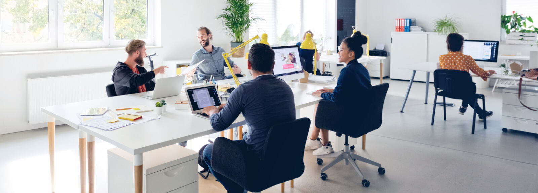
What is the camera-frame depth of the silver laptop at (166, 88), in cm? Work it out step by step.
Edges: (142, 96), (180, 91)
Physical size across the view ~ 31.1 cm
Apparent size = sqrt((180 - 142)**2 + (96 - 91)**2) = 38 px
Focal length ~ 420 px
Distance = focal length * physical size / apparent size = 420 * 31.1 / 38 = 343.7 cm
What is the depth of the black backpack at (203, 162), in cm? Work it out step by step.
Edges: (205, 144), (204, 178)
Physical size across the view ~ 22.9 cm
Apparent size = sqrt((205 - 204)**2 + (178 - 144)**2) = 34 px
Distance = focal length * physical size / apparent size = 420 * 22.9 / 34 = 282.9 cm
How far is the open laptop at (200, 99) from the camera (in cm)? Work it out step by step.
Edges: (199, 85), (209, 118)
Physical size across the view ~ 23.9 cm
Apparent size = sqrt((209 - 199)**2 + (118 - 85)**2) = 34 px
Distance = focal length * physical size / apparent size = 420 * 23.9 / 34 = 295.2 cm
